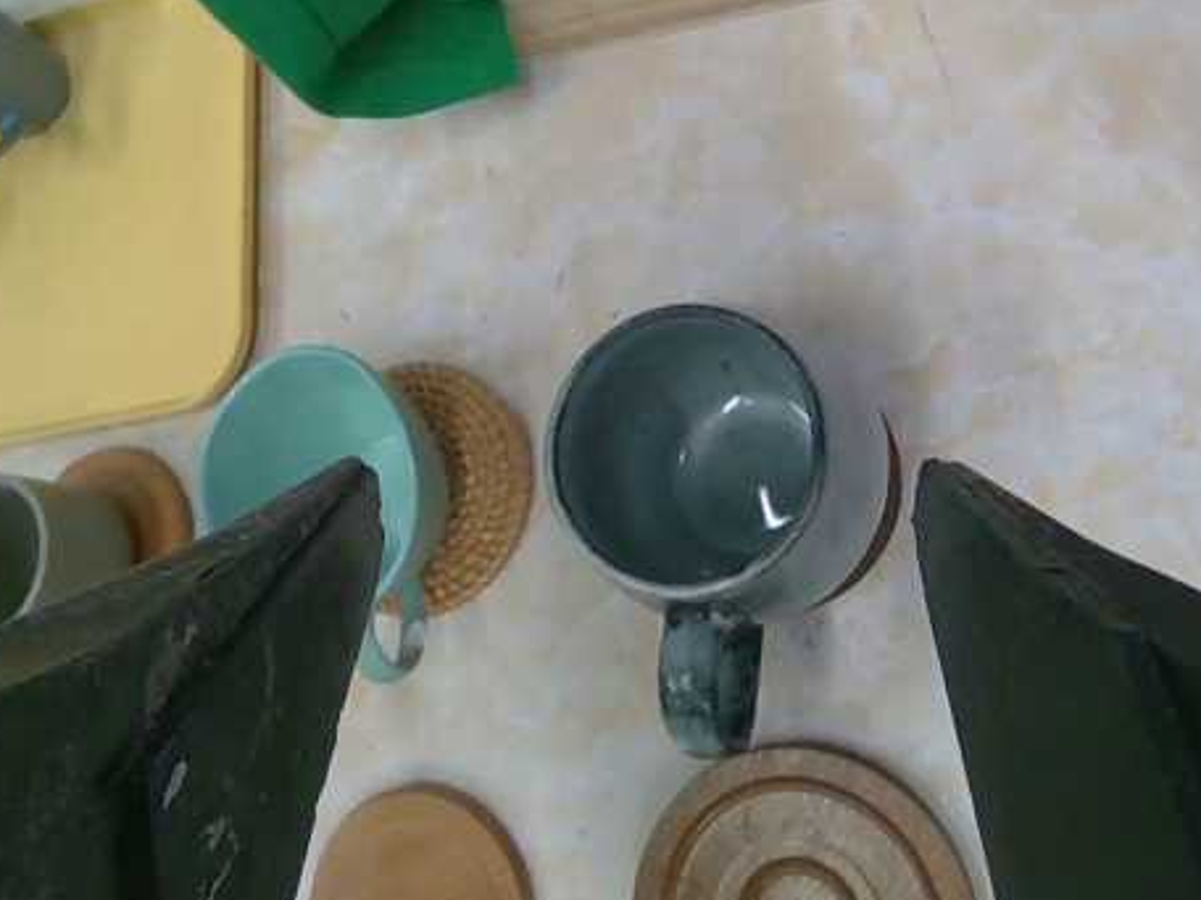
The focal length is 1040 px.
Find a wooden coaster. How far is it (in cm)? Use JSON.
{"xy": [791, 853], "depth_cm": 32.5}
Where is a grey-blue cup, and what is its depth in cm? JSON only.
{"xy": [720, 461], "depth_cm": 35.7}
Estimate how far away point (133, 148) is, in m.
0.495
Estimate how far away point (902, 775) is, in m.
0.327
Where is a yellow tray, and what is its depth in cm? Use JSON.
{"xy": [77, 296], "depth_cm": 48.6}
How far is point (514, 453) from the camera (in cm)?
39.1
